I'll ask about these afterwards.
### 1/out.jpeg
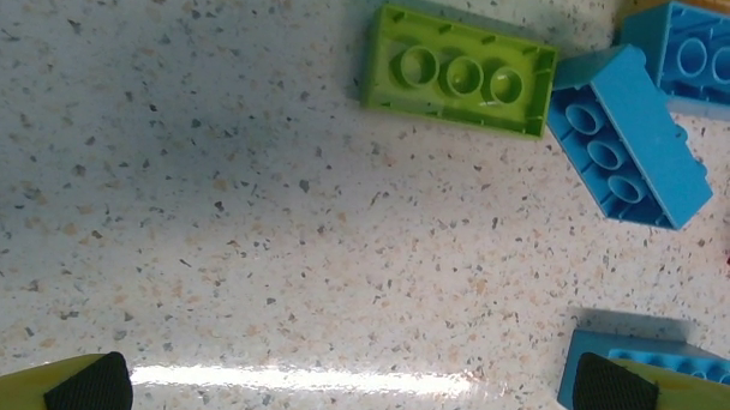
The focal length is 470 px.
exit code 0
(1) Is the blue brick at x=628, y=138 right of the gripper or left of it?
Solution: right
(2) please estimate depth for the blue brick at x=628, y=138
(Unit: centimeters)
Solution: 14.7 cm
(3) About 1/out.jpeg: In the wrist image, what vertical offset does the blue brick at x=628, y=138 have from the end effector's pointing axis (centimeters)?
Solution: 2.6 cm up
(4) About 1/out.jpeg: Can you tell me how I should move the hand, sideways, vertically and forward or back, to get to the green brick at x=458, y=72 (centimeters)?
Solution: 3.4 cm right; 4.3 cm up; 9.1 cm forward
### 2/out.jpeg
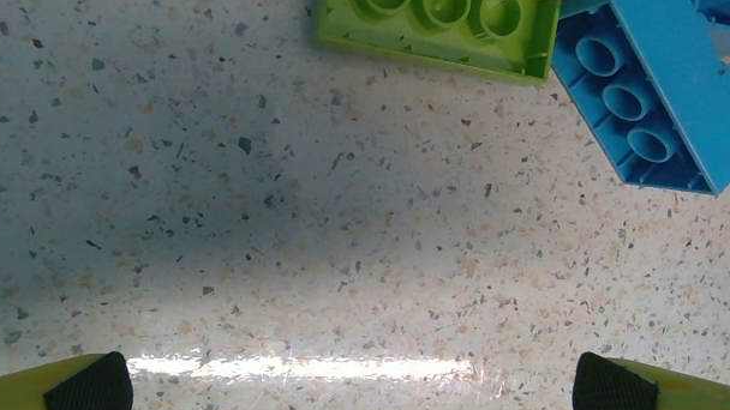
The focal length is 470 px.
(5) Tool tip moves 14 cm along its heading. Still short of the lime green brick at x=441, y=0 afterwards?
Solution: no
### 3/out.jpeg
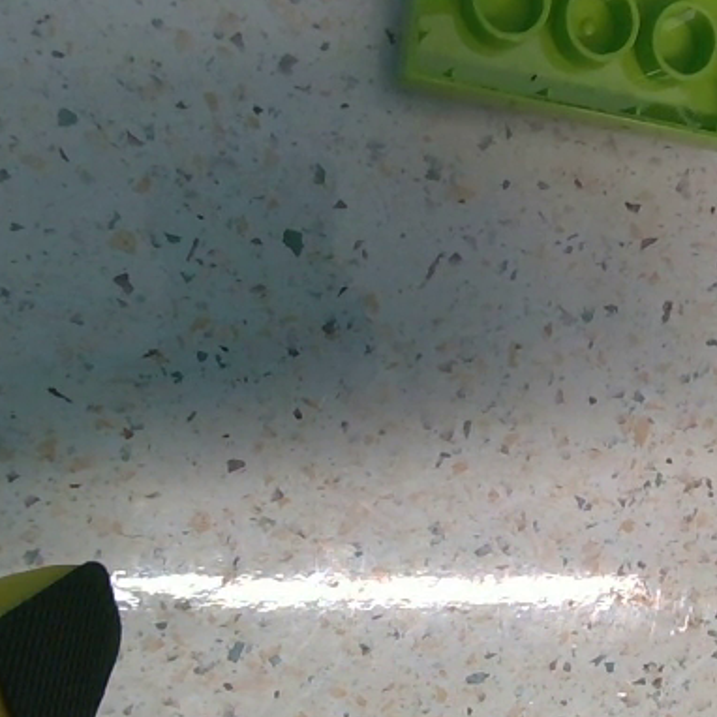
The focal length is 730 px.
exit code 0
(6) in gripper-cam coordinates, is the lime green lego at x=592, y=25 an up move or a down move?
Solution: up
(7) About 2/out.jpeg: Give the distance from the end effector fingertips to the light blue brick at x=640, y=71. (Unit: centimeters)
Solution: 10.8 cm
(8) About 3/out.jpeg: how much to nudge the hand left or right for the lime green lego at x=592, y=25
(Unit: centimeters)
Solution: 2.1 cm right
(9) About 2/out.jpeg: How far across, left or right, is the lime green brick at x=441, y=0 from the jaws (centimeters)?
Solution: 2.2 cm right
